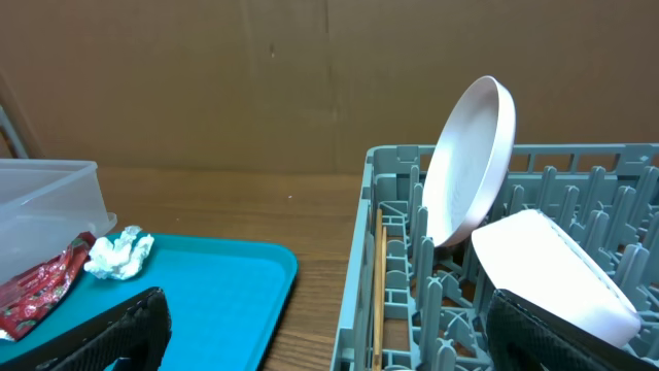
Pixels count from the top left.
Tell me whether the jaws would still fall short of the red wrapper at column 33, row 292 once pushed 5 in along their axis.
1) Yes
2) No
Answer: 1
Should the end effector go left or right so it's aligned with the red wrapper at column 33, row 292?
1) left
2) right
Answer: 1
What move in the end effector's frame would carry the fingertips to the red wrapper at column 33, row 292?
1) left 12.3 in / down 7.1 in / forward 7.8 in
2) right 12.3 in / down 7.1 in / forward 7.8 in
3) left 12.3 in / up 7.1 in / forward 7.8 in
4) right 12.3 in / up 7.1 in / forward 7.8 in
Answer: 1
